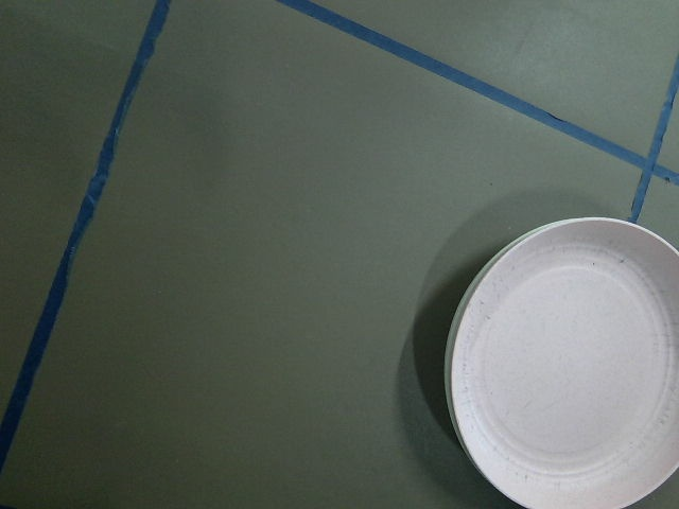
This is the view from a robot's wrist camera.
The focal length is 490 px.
I need to know: is point (375, 217) over 200 mm from the camera? yep
What's the depth to point (639, 341)? Roughly is fine. 410 mm
What's the depth of point (382, 209) in this frame? Roughly is fine. 372 mm
At what distance from the camera does point (91, 336) appear? Roughly is fine. 334 mm
